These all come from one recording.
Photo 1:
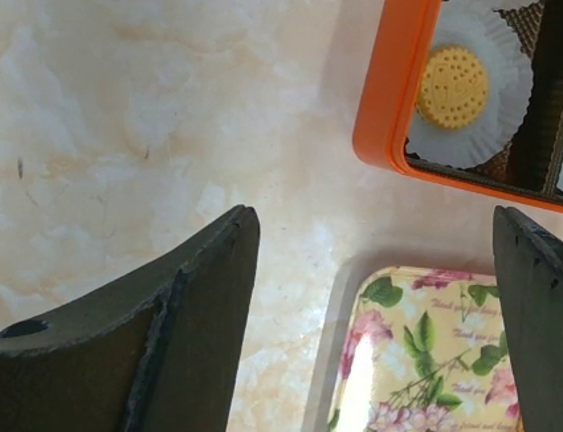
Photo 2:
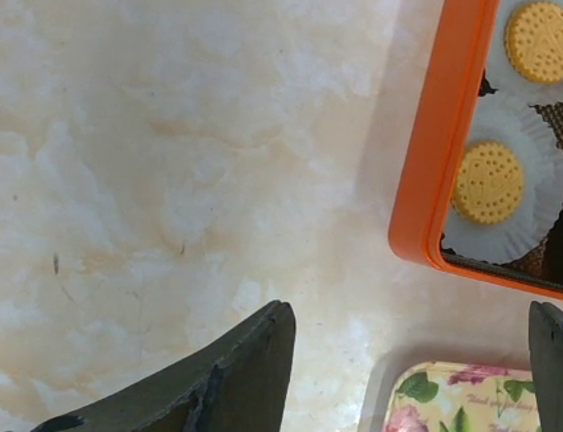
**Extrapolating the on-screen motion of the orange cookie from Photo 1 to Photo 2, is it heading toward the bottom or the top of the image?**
the bottom

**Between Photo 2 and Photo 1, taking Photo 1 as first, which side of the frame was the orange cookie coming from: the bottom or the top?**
the top

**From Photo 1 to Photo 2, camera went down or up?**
up

